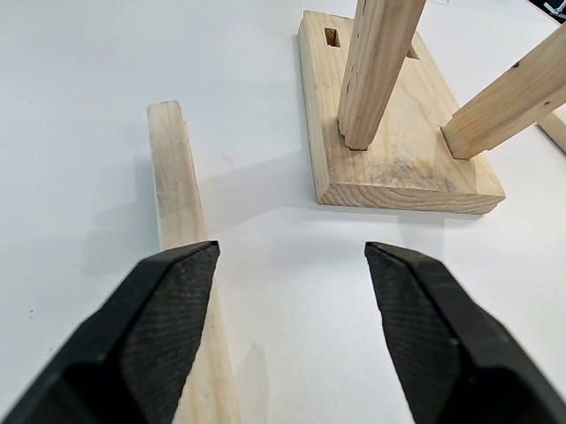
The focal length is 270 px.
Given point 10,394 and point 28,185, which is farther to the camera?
point 28,185

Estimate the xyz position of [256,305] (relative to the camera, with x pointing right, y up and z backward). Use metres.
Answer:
(-0.018, -0.041, -0.148)

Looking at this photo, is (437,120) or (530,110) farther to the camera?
(437,120)

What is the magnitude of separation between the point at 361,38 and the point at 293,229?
10.9 centimetres

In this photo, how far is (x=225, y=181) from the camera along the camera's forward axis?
187mm

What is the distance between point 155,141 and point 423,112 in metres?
0.209

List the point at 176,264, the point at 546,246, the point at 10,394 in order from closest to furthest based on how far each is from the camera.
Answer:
the point at 176,264
the point at 10,394
the point at 546,246

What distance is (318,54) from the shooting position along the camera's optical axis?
246 millimetres

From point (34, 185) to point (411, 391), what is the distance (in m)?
0.219

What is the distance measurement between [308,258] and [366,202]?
2.45 inches

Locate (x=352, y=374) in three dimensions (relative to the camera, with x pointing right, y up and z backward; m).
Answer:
(0.033, -0.073, -0.138)

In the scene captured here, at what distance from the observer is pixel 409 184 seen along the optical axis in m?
0.182

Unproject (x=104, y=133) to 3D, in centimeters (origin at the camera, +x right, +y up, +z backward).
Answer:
(-13.1, 7.0, -19.1)

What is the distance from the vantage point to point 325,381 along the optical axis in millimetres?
135

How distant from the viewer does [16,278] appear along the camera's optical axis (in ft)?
0.441

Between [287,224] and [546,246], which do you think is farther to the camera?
[546,246]

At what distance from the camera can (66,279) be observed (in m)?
0.139

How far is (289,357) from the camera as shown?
0.137 metres

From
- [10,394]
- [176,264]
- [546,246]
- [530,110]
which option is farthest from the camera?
[546,246]

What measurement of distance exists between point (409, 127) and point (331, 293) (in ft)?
0.491

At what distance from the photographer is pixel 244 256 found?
6.33 inches

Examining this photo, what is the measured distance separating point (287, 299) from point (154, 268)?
9.5 centimetres

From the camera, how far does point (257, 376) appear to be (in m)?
0.131
